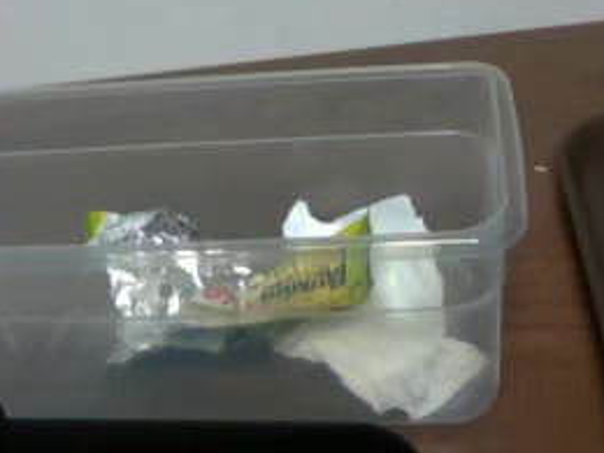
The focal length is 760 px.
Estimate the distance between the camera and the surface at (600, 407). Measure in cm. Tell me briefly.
Around 28.9cm.
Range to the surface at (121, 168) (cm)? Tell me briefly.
39.2cm.
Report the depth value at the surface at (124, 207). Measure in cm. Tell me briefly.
40.5cm or so.
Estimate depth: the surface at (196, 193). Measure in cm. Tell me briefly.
39.3cm, roughly.
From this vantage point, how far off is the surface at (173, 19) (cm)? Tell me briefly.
Estimated at 60.1cm.
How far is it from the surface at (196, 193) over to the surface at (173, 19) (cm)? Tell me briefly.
They're about 26.0cm apart.
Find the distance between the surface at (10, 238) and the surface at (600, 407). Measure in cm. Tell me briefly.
It's about 31.3cm.
